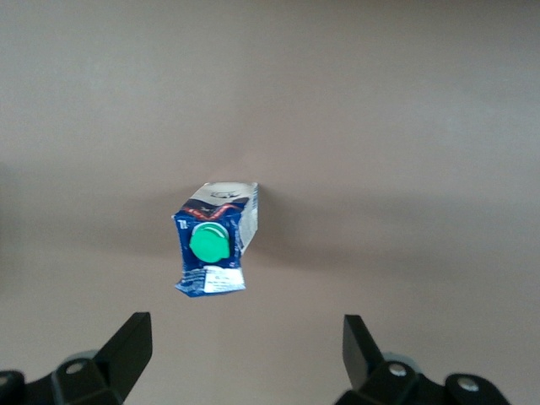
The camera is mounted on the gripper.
To grasp the green cap located at (208,244), the gripper must open about 0.035 metres.
The green cap located at (208,244) is at a depth of 0.281 metres.
